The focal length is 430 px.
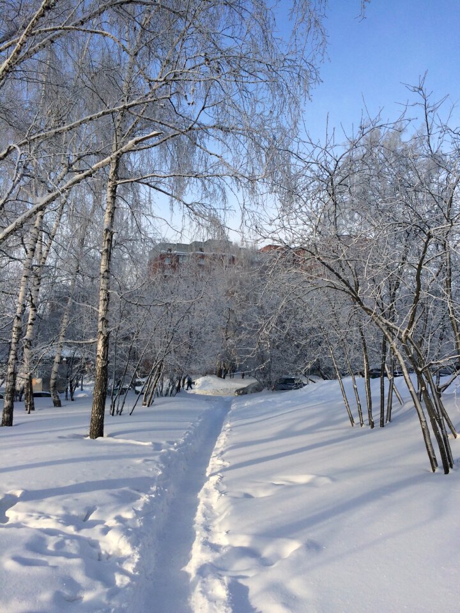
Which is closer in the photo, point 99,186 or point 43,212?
point 43,212

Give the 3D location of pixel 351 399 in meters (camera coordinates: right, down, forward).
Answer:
(4.22, 3.24, 14.91)

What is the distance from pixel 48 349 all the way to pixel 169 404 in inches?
340

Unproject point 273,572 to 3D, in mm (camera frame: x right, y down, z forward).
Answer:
(329, 2027, 3258)

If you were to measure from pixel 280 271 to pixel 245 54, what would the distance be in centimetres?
276

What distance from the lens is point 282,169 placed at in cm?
569

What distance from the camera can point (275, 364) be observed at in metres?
27.9

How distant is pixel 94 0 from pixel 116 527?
5.65m

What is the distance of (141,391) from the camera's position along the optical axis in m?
16.3

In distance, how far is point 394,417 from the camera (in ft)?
30.6

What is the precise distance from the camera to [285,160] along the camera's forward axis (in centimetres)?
569

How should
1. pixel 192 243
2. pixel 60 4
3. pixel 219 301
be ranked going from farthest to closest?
pixel 219 301
pixel 192 243
pixel 60 4

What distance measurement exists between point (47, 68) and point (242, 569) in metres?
6.97

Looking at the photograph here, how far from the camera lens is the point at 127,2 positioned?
4.73 metres

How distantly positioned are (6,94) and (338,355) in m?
14.0

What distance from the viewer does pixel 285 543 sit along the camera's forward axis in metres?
3.72

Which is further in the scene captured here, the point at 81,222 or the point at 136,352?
the point at 136,352

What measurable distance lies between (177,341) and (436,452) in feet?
51.0

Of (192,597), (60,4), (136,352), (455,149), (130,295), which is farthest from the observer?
(136,352)

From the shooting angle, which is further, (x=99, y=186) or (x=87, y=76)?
(x=99, y=186)

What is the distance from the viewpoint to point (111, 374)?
24.9 m

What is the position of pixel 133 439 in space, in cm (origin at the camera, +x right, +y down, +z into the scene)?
(-187, 258, 830)

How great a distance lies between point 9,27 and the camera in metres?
5.03
